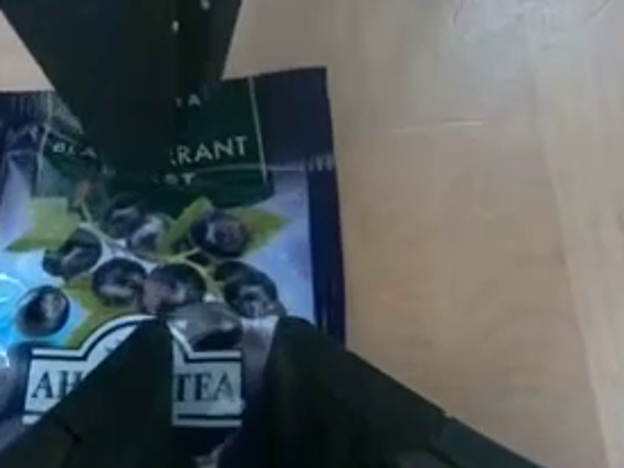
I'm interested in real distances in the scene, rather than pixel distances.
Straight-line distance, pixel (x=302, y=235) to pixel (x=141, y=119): 3.2 cm.
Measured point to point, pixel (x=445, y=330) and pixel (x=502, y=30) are 5.5 cm apart.
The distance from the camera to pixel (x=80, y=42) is 11.0 cm.
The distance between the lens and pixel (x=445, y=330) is 10.8 cm.
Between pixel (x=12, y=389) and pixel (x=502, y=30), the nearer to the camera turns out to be pixel (x=12, y=389).
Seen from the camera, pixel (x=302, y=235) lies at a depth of 11.6 cm.
